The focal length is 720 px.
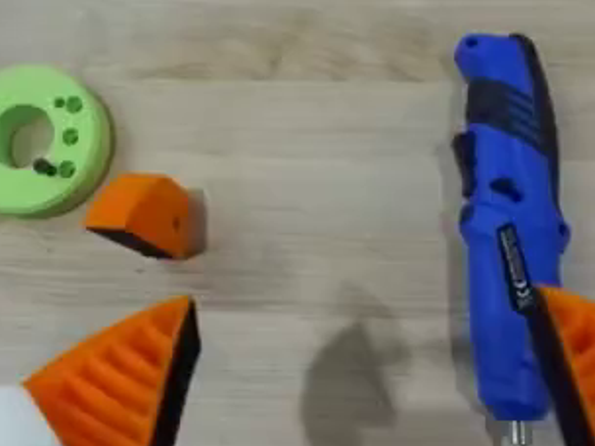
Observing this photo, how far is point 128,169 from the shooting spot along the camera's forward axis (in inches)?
16.95

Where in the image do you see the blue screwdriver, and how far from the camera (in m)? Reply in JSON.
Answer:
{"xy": [505, 233], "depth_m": 0.347}

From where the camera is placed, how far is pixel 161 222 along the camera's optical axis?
369 millimetres

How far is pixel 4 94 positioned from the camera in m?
0.428

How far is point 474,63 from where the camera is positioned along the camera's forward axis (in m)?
0.380

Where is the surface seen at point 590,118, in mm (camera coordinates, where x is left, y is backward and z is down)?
(-165, -396, -59)

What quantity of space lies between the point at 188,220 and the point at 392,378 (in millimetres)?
144

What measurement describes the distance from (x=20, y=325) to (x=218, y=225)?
0.127 m

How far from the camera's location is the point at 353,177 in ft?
1.344

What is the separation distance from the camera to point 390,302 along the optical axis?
1.286ft

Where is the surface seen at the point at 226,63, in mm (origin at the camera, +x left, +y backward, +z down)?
(42, -435, -94)

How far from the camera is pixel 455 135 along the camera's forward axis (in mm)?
406

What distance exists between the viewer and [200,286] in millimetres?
410

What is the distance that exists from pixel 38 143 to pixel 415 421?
0.272m

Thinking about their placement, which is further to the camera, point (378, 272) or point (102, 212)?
point (378, 272)

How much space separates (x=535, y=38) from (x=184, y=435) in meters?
0.300

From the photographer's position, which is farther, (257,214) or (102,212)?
(257,214)
